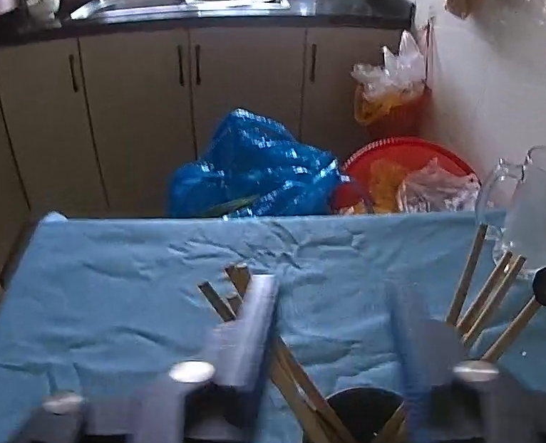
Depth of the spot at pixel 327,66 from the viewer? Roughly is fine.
It's about 52 in away.
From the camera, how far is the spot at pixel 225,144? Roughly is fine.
36 in.
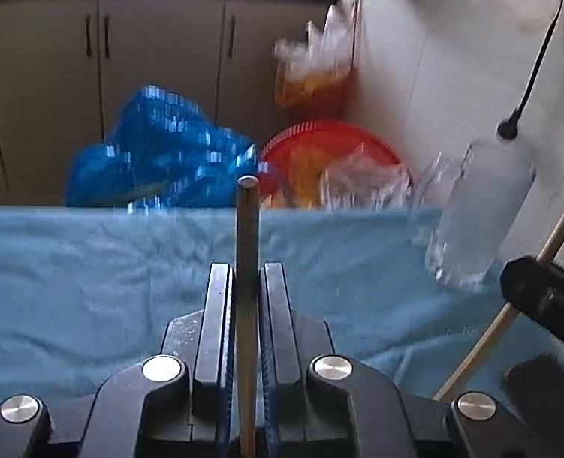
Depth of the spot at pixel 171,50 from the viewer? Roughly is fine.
It's about 49 in away.
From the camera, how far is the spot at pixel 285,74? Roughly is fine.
45 in.
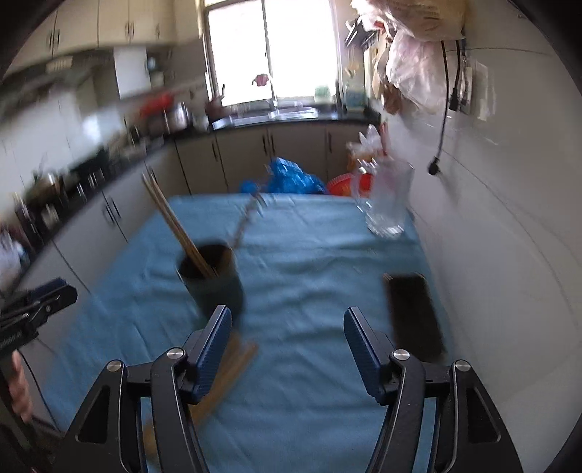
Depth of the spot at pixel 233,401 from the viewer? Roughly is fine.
It's about 9 in away.
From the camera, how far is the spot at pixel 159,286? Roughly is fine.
15 in.
